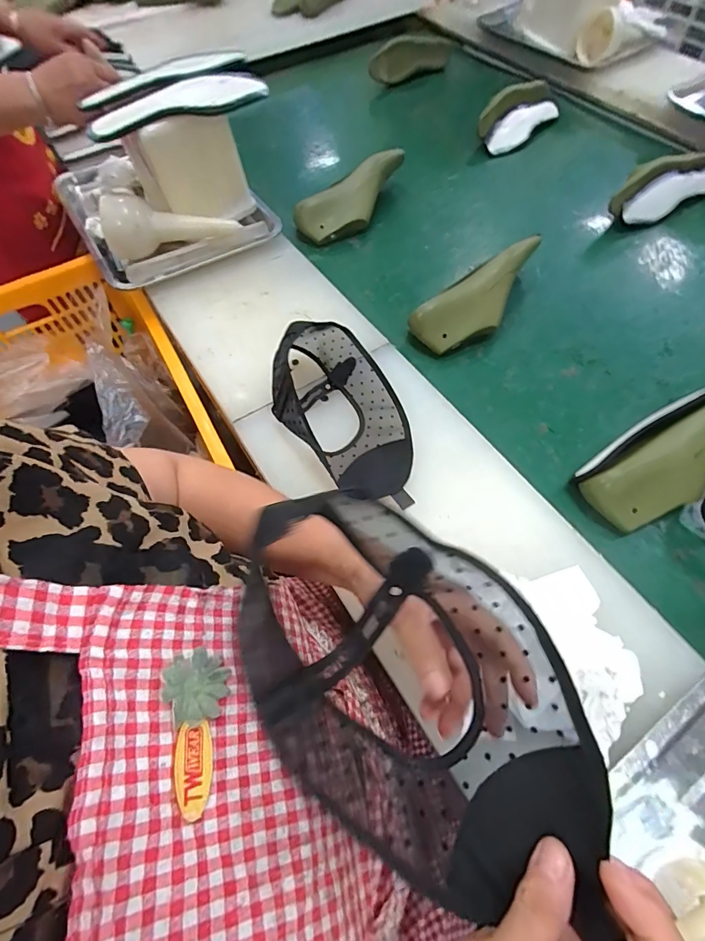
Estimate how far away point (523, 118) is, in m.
0.874
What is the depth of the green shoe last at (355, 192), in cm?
77.5
